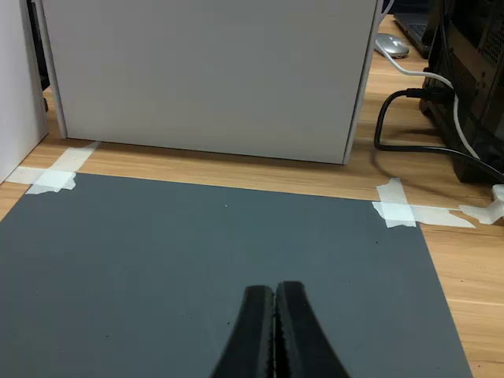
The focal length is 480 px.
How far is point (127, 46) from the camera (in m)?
0.517
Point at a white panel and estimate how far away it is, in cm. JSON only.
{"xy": [209, 75], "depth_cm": 52.9}
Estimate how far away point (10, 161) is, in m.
0.518
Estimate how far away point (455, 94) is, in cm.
59.6
